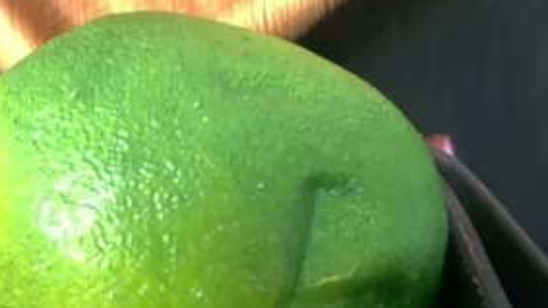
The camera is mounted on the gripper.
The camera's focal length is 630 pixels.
From the camera, how far is the point at [202, 93]? (in mm)
Looks like 76mm.
What's the camera's distance to the point at [506, 258]? (in mm)
97mm or so.
Distance of the point at [134, 47] from the lens? (in mm)
I'd say 79mm.
Of the two, the point at [353, 262] and the point at [506, 55], which is closest to the camera?
That's the point at [353, 262].
